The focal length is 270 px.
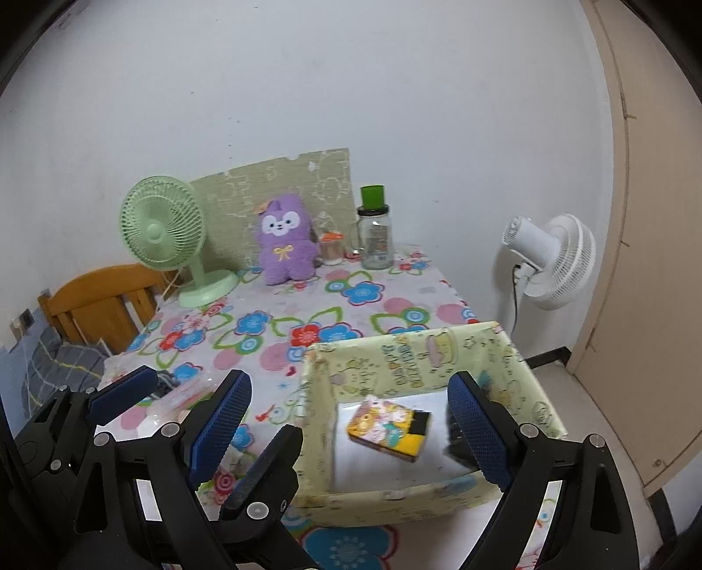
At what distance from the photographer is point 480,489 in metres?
0.13

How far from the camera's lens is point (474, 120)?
562 millimetres

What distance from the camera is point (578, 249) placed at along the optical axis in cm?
47.4

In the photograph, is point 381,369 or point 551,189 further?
point 551,189

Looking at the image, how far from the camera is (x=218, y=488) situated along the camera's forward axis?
21.1 centimetres

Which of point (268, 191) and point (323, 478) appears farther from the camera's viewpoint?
point (268, 191)

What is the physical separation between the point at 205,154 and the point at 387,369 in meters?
0.68

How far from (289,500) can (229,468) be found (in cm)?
22.7

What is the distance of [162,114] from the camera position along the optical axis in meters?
0.47

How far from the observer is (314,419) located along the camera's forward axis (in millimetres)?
206

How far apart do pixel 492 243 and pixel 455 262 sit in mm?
145

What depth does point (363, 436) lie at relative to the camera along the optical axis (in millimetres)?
233

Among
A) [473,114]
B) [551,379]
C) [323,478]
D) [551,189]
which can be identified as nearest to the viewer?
[323,478]

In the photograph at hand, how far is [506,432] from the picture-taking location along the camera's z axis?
68mm

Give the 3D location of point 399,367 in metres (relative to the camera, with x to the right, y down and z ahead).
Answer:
(0.051, 0.068, 0.263)

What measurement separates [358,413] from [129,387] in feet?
0.68

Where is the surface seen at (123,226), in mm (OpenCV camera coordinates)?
(-491, -161, 420)

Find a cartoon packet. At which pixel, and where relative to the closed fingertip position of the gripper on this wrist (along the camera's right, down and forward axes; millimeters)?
(388, 428), offset (37, 84, 105)
